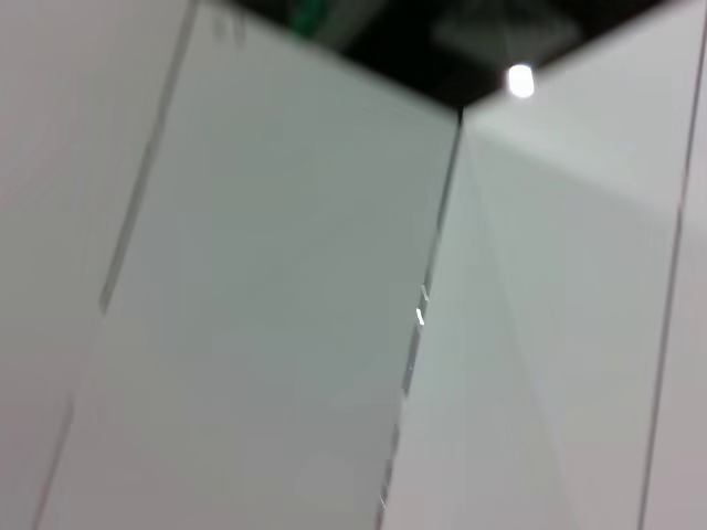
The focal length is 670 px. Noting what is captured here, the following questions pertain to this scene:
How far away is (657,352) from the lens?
0.570 metres

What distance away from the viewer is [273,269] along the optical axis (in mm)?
852

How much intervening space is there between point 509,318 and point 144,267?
1.411 ft

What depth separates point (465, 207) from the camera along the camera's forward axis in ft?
2.988

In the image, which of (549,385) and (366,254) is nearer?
(549,385)

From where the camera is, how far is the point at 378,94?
0.930 m

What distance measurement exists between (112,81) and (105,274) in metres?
0.229

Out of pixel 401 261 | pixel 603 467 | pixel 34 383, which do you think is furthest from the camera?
pixel 401 261

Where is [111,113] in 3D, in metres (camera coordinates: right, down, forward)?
(-0.294, -0.181, 0.795)

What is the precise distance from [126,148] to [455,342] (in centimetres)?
46.2

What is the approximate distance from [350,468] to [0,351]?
16.93 inches

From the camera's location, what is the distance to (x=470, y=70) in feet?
10.887

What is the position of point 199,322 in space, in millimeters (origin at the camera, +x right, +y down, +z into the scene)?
(-195, 68, 810)

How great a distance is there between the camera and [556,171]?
0.762 meters

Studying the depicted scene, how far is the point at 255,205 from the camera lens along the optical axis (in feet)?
2.793

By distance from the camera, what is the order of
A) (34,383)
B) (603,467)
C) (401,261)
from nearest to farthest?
(603,467), (34,383), (401,261)

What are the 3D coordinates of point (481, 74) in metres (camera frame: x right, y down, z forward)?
(0.594, -0.952, 3.326)

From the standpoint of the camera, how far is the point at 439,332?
2.865 feet

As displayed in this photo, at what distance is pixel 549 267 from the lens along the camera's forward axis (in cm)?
72.3

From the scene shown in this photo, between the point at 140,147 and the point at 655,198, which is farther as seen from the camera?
the point at 140,147

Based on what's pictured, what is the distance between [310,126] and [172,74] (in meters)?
0.182

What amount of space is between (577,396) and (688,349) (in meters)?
0.121
